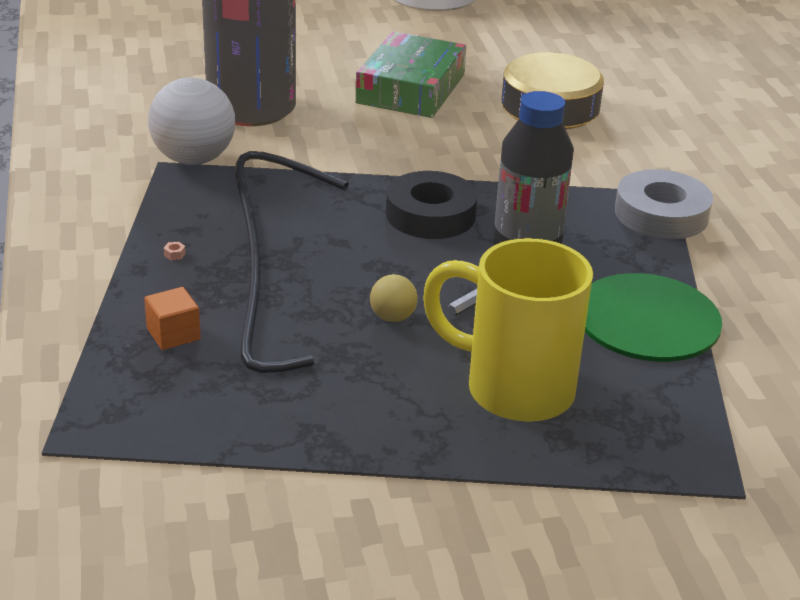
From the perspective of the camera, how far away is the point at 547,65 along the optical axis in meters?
1.17

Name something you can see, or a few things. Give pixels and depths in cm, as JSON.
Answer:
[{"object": "coaster", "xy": [651, 317], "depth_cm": 91.4}, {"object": "nut", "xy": [174, 251], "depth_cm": 95.2}]

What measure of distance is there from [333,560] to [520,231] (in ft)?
1.05

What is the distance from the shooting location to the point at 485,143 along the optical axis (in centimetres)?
112.1

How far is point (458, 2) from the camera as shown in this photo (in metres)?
1.34

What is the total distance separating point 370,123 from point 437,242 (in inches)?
7.61

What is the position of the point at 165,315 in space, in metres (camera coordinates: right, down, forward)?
(-0.147, 0.010, 0.856)

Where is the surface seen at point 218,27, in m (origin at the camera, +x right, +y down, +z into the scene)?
(-0.143, -0.215, 1.080)

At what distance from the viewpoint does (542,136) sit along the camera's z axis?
3.037ft

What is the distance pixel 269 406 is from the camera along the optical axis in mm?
828

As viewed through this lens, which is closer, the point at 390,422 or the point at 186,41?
the point at 390,422

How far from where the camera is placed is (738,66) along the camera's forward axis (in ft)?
4.15

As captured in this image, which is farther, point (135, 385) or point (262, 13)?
point (262, 13)

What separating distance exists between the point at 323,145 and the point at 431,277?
30.5 cm

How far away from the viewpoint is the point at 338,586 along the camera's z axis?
0.71m

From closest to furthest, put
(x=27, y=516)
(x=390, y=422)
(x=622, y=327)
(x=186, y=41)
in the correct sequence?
1. (x=27, y=516)
2. (x=390, y=422)
3. (x=622, y=327)
4. (x=186, y=41)

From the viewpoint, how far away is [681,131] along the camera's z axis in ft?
3.78

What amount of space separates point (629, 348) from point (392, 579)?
253 mm
